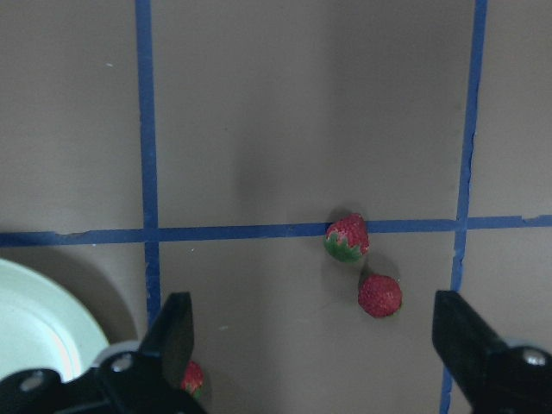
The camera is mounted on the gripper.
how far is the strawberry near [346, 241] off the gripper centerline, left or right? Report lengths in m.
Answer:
It's 0.030 m right.
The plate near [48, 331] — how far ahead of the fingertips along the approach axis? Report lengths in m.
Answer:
About 0.104 m along the axis.
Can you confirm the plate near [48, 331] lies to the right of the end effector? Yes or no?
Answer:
no
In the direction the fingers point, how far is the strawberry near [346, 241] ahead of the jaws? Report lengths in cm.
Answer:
About 12.3 cm.
